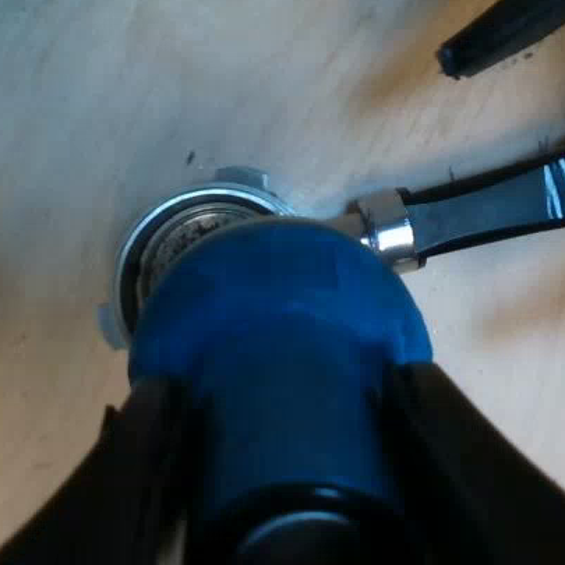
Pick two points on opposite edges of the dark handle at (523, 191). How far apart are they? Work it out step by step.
True size ≈ 2.1 cm
Endpoints: (517, 164), (533, 232)
Size in pixels = √((533 − 517)² + (232 − 164)²) = 70 px
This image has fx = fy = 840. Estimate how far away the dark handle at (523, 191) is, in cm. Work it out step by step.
Distance from the camera = focal length × true size / size in pixels = 840 × 2.1 / 70 = 25.2 cm
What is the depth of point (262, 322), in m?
0.121
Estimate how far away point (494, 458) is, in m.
0.091
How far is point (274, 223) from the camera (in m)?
0.137
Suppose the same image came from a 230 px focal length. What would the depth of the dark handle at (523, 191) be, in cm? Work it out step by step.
Distance from the camera = focal length × true size / size in pixels = 230 × 2.1 / 70 = 6.9 cm
